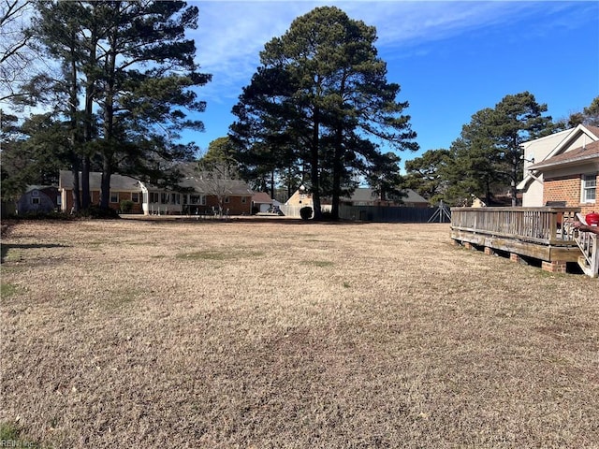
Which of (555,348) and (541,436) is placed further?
(555,348)

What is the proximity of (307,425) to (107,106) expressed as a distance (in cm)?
2794

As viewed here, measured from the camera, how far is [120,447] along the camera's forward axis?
234cm

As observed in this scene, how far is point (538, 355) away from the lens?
3.72m

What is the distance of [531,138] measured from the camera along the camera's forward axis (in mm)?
41531

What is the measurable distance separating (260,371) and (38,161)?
26.6 metres

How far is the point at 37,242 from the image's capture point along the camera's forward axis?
11750 mm

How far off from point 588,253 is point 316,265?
5129mm

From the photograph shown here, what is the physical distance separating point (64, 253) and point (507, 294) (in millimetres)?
9252

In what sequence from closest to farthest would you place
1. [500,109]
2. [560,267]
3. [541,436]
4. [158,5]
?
[541,436] < [560,267] < [158,5] < [500,109]

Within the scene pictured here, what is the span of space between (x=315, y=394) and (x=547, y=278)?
247 inches

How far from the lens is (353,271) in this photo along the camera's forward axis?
789 cm

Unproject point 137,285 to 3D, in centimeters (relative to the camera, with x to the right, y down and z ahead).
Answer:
(-246, 93, 623)

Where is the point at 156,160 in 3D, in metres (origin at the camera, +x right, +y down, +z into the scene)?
(-9.99, -4.49, 28.73)

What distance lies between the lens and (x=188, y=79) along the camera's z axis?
2478 centimetres

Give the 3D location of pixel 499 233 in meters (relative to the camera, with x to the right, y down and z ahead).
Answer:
(4.97, 0.22, 10.21)

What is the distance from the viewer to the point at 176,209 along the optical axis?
43.8 m

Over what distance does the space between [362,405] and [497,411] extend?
2.95 feet

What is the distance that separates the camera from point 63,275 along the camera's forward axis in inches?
271

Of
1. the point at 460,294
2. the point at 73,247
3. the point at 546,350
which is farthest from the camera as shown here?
the point at 73,247

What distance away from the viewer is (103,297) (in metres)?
5.44

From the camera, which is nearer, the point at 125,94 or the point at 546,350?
the point at 546,350

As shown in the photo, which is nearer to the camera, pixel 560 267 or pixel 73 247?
pixel 560 267
